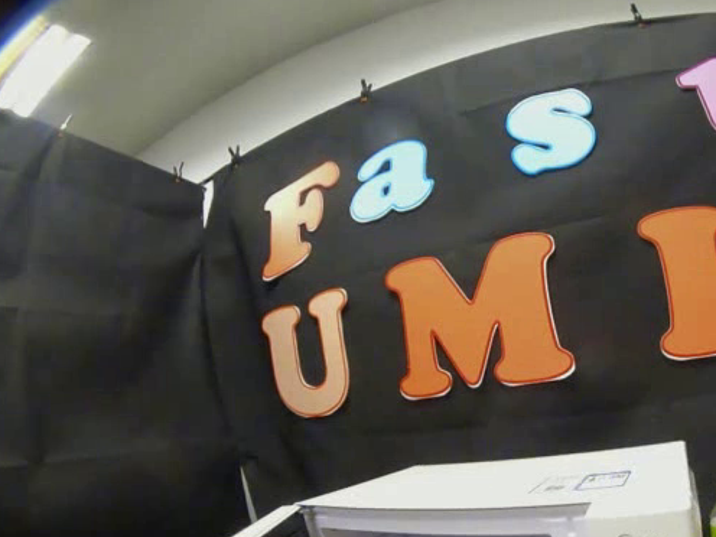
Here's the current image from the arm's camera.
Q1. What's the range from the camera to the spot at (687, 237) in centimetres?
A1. Approximately 62.8 centimeters.

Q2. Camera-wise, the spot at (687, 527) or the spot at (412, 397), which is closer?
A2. That's the spot at (687, 527).

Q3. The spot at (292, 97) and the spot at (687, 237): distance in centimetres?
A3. I'd say 153.4 centimeters.

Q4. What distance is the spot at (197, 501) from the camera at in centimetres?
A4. Its depth is about 113.7 centimeters.

